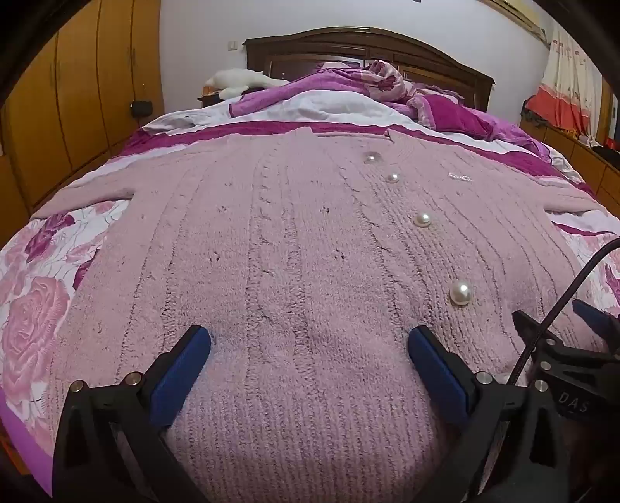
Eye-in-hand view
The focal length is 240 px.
What's the length of the vector from the point at column 310, row 395 to the point at column 350, row 233? I need it in inches. A rough figure will do. Say it as you would aloud.
Answer: four inches
If I drew a straight line from the point at column 155, row 95 to the point at column 128, row 258, how long would it be? I need it in inches. A rough figure will do. Say it as you would aloud.
Answer: ninety-six inches
Please tell me the depth of the point at column 350, row 233 as seen from the camera. I need it in inches. A rough figure will do. Say it as you would aloud.
Answer: six inches
